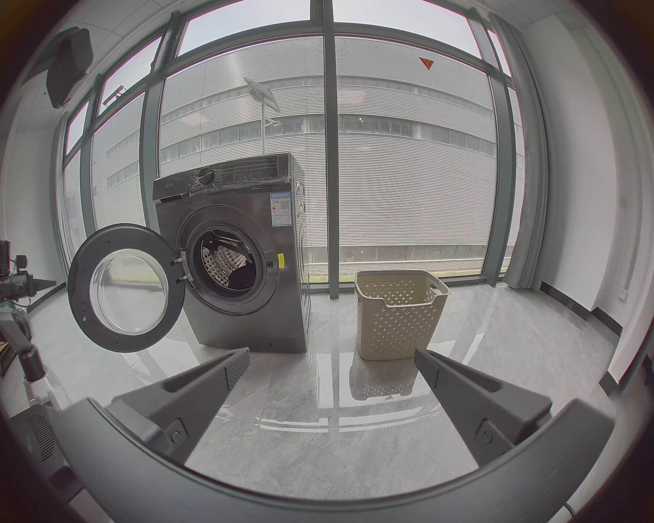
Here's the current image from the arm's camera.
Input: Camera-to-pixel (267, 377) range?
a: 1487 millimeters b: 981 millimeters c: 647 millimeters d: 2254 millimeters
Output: c
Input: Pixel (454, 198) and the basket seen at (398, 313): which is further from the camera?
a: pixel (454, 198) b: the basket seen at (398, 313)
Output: a
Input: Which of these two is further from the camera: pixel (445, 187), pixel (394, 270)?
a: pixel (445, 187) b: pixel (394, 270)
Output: a
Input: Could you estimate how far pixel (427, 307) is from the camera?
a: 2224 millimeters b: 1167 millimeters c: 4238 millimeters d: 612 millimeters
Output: d
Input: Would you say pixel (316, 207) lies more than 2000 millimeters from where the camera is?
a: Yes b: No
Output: b
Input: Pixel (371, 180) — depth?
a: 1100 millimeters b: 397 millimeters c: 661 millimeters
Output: a
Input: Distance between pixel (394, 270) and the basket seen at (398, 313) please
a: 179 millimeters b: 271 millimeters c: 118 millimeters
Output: b
